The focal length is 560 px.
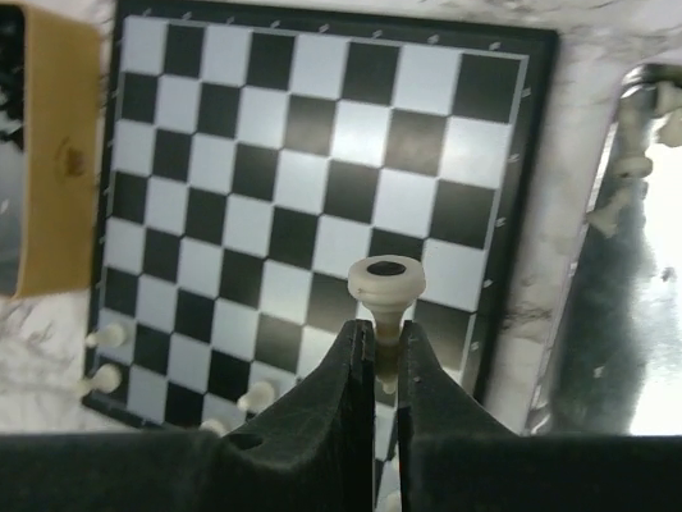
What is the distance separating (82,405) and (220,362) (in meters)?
0.14

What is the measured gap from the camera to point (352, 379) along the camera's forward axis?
0.10 m

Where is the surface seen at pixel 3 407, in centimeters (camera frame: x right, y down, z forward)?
(-27.5, 12.5, 48.9)

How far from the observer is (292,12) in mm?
313

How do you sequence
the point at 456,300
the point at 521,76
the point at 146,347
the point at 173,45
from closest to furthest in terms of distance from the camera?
the point at 521,76 → the point at 456,300 → the point at 173,45 → the point at 146,347

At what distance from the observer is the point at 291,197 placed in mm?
324

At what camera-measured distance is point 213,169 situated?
0.35m

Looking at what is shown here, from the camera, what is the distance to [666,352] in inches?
9.82

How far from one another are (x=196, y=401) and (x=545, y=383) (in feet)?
0.72

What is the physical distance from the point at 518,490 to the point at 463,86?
26.5 cm

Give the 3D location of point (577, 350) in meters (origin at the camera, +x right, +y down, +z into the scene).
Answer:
(0.120, 0.048, 0.270)

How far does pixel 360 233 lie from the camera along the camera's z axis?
30.5 cm

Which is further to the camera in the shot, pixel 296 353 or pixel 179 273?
pixel 179 273

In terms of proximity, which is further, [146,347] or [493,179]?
[146,347]

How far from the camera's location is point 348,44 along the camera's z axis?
0.980ft

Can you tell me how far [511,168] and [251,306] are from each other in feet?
0.57

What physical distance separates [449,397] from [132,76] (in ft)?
1.14

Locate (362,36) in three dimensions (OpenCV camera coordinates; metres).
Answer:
(0.012, -0.116, 0.295)

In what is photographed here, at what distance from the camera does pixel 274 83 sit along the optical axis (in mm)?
322

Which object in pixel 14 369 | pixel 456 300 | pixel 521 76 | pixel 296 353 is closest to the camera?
pixel 521 76

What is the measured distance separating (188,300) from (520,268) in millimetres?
207

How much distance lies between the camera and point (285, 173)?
32.3cm

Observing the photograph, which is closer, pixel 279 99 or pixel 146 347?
pixel 279 99
